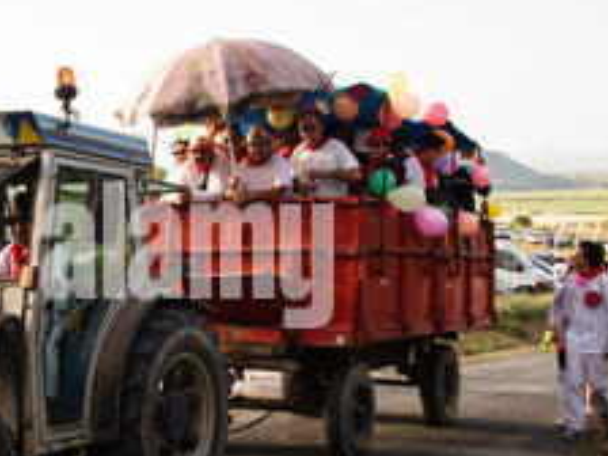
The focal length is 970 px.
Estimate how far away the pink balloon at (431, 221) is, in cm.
929.7
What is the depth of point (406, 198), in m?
8.92
